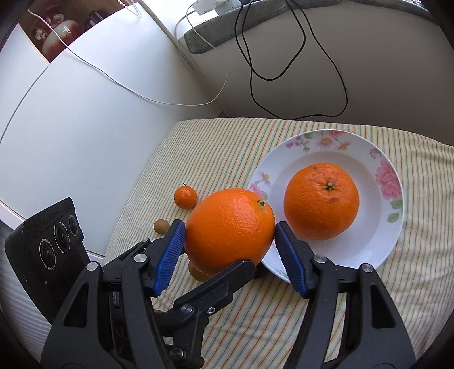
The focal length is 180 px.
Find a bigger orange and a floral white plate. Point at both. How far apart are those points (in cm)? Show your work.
Bigger orange: pixel (230, 226), depth ≈ 10.2 cm
Floral white plate: pixel (369, 240), depth ≈ 11.7 cm
Difference across the image ≈ 13.5 cm
Depth difference = 11.7 - 10.2 = 1.5 cm
Straight-line distance = sqrt(difference across the image^2 + depth difference^2) = sqrt(13.5^2 + 1.5^2) = 13.6 cm
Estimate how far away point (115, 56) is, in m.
0.277
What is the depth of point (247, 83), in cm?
43.3
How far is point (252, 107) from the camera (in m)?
0.511
